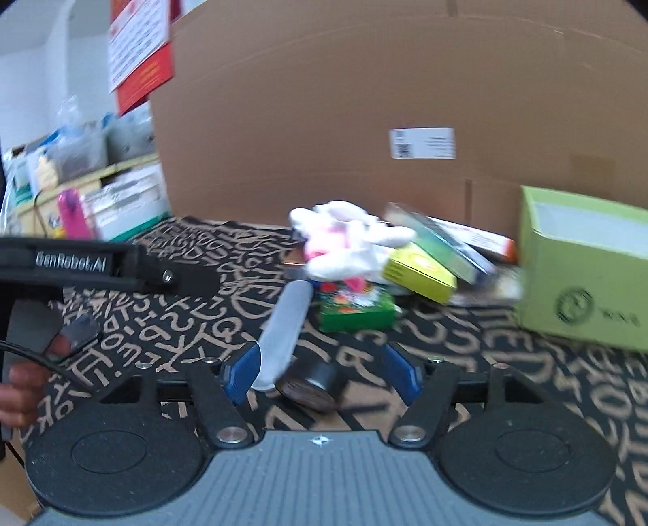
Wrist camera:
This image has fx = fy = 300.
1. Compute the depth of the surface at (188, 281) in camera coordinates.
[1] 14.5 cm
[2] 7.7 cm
[1]
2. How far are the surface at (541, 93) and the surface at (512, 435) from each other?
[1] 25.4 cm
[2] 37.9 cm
[2]
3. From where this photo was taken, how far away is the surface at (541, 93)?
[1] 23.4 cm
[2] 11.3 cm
[1]
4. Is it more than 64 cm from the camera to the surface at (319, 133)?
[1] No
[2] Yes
[1]
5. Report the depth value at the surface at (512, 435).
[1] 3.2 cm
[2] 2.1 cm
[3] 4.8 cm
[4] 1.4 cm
[3]
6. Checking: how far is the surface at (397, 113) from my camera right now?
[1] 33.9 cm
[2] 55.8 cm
[1]
